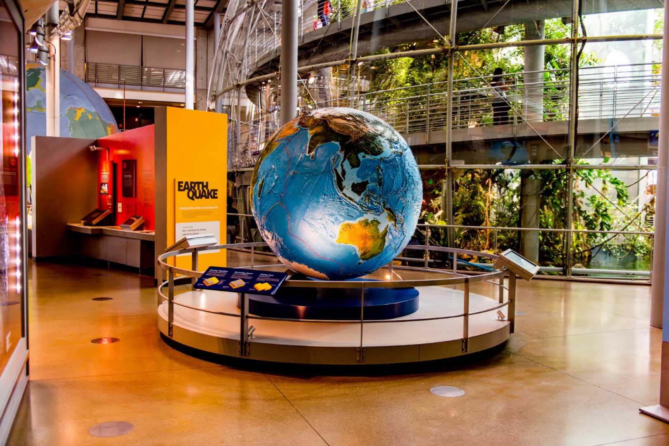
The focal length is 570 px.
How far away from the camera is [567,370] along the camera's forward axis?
562 centimetres

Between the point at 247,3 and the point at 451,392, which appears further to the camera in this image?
the point at 247,3

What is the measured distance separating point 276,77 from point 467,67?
18.3 feet

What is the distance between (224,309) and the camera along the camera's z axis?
6.73 m

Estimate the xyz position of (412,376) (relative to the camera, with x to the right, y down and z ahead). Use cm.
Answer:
(74, 144, 537)

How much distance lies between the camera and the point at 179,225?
9734 millimetres

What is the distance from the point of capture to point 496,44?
496 inches

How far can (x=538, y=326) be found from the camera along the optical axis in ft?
24.3

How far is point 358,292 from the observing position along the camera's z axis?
666cm

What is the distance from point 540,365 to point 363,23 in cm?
1046

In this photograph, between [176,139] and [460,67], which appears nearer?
[176,139]

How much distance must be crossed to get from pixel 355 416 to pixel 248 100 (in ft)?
46.2

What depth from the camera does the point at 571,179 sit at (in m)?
12.2

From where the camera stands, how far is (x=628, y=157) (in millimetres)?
11867

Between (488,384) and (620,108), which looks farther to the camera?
(620,108)

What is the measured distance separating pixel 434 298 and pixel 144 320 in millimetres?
3840

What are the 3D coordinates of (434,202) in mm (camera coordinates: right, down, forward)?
(2330, -464, 13242)

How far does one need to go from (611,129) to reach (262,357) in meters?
9.79

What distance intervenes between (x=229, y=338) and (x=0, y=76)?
2.95 metres

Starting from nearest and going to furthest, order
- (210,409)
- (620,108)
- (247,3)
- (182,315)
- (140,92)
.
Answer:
1. (210,409)
2. (182,315)
3. (620,108)
4. (247,3)
5. (140,92)

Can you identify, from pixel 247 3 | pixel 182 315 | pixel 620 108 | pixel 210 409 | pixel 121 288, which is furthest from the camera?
pixel 247 3

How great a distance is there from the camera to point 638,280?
1166 cm

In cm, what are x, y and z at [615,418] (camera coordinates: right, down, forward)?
(218, 152, 443)
